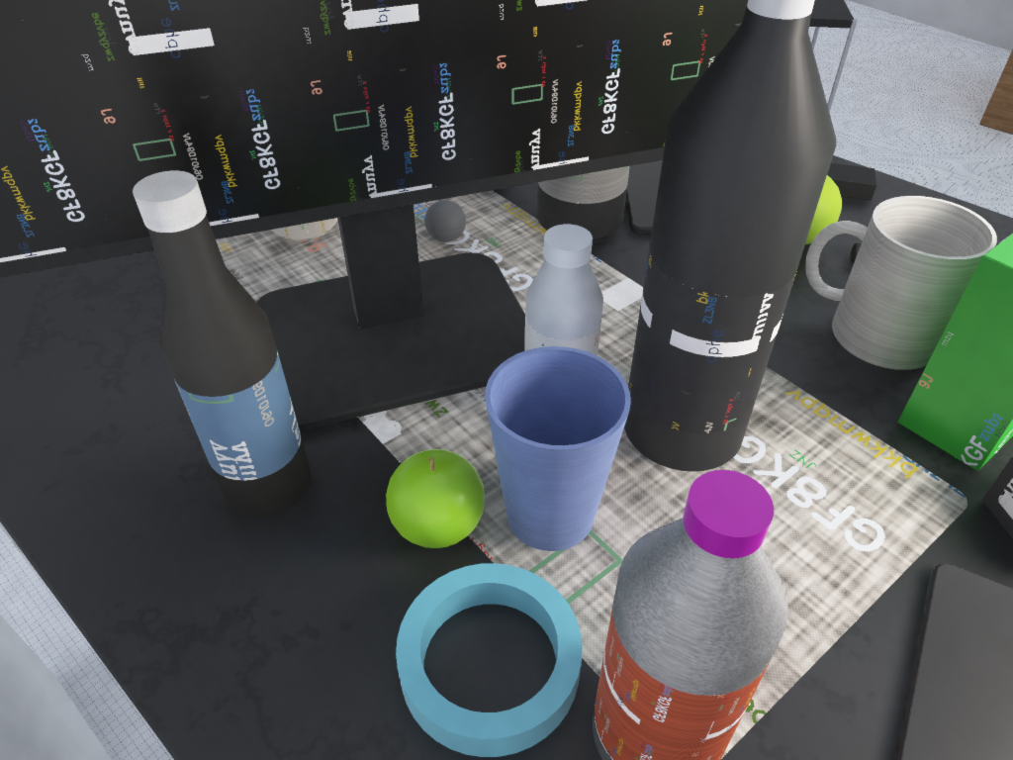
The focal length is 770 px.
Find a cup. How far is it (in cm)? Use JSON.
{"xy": [555, 415], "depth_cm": 49.7}
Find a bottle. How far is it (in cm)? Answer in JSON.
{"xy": [728, 237], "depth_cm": 41.1}
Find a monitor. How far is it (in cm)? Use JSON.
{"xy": [335, 148], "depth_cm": 51.9}
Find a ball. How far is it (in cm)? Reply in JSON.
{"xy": [445, 221], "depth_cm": 72.0}
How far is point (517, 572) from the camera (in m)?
0.458
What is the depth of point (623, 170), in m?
0.720
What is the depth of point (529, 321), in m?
0.513
